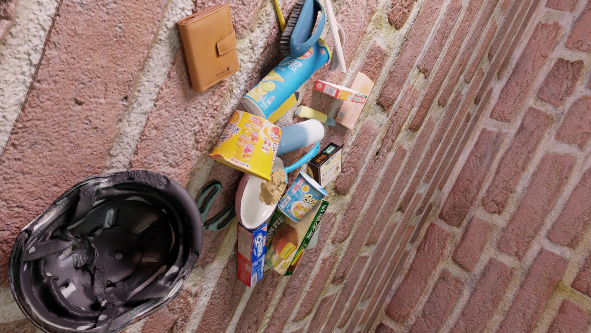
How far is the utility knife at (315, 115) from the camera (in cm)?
114.1
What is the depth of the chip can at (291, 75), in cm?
90.4
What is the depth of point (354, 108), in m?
1.245
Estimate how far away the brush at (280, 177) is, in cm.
105.6
